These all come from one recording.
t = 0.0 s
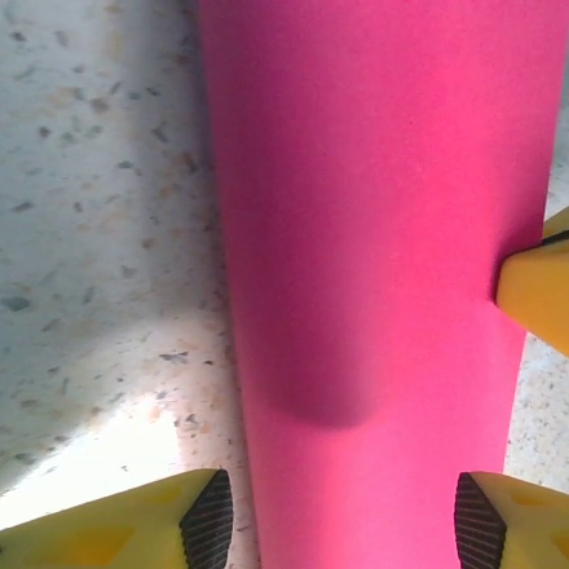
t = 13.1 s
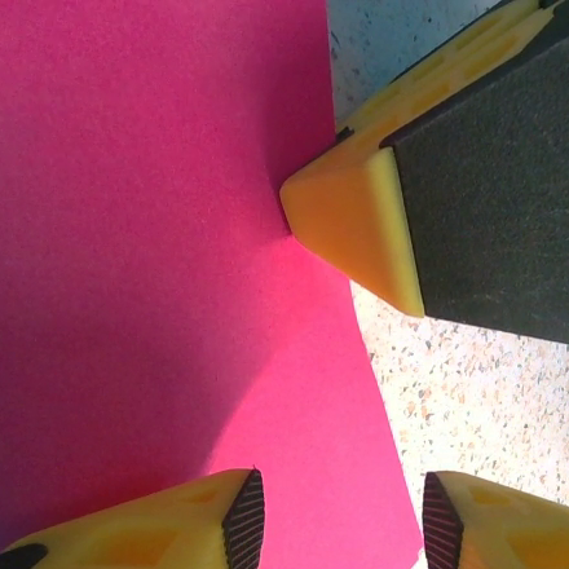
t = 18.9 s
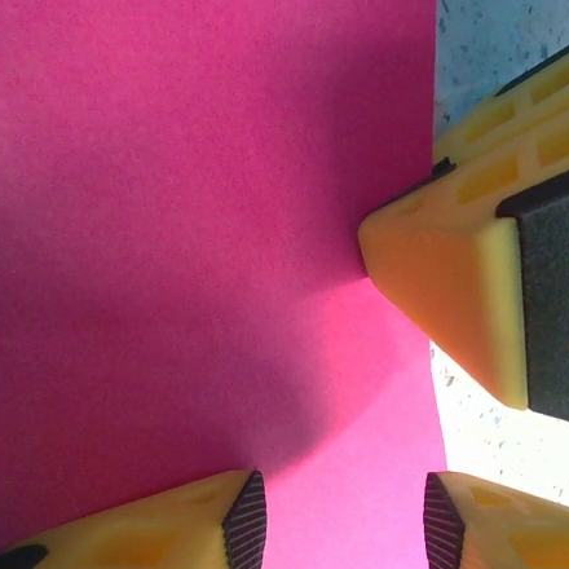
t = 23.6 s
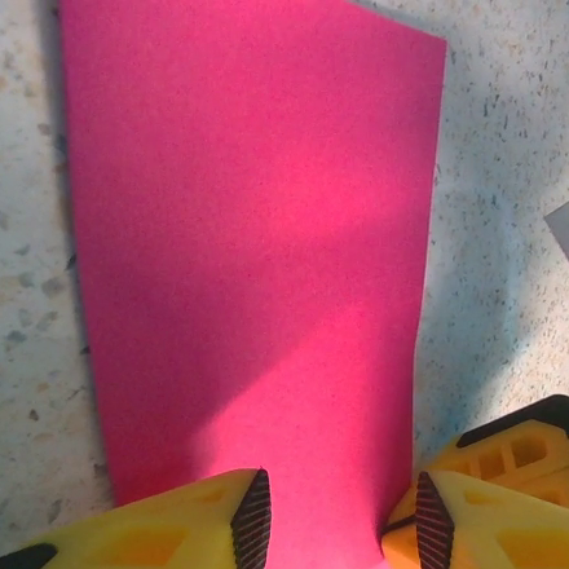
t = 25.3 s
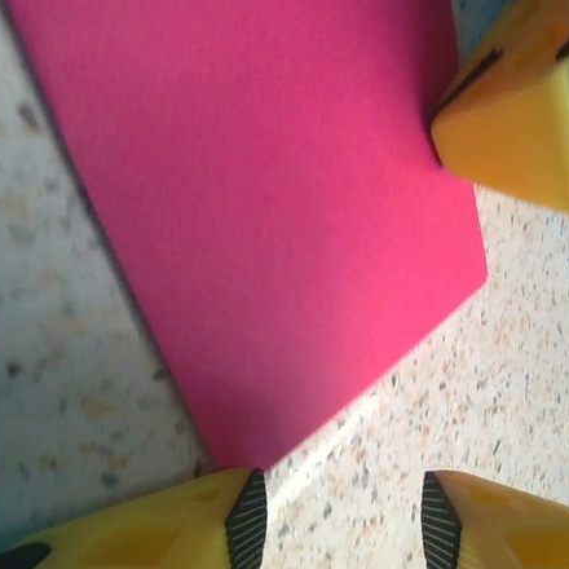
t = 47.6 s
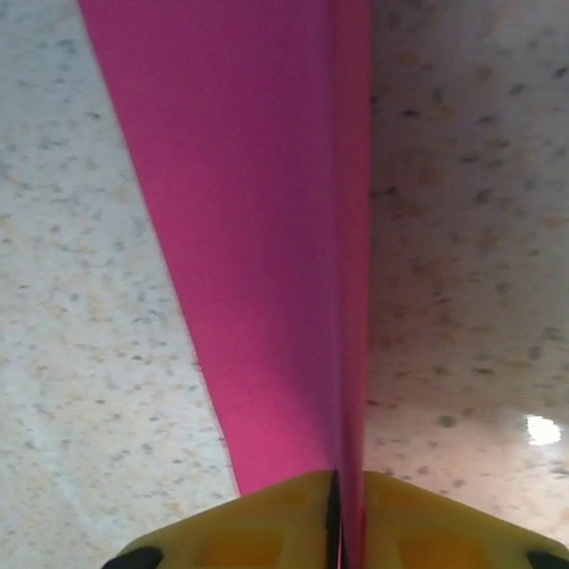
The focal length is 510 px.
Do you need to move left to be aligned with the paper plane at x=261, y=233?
Yep.
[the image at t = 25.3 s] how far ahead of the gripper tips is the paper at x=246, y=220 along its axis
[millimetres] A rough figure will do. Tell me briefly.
About 18 mm along the axis.
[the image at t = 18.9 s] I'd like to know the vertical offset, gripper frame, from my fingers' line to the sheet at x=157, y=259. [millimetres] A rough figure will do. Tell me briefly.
A correction of 46 mm up.
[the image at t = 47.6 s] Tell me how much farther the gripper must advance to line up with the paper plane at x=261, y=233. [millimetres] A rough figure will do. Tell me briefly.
Estimated 39 mm.
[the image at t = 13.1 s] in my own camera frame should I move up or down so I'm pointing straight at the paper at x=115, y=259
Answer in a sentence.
Shift up.
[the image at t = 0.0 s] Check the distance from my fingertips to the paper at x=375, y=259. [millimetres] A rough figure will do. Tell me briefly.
My estimate: 47 mm.
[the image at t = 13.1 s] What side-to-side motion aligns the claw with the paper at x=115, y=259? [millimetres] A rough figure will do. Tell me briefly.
Should be 44 mm to the left.
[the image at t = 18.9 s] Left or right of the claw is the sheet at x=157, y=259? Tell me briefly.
Hmm, left.
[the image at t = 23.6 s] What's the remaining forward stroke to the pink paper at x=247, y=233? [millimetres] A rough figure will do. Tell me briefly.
Close to 31 mm.
